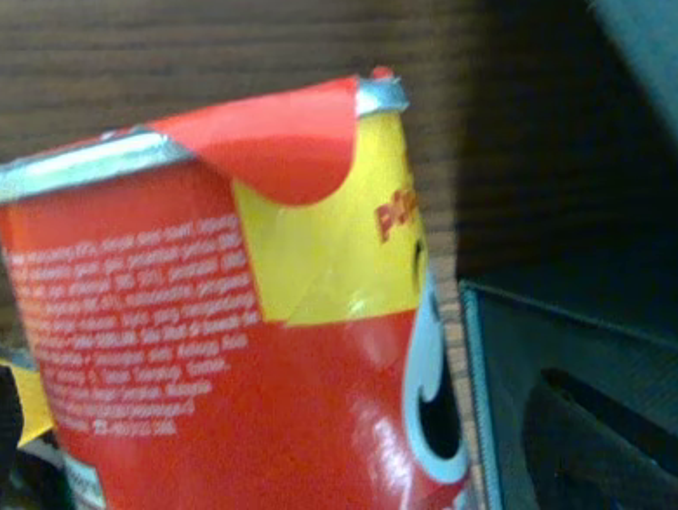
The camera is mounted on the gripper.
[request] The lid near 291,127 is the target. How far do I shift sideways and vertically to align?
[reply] Right: 0.4 centimetres; up: 5.2 centimetres.
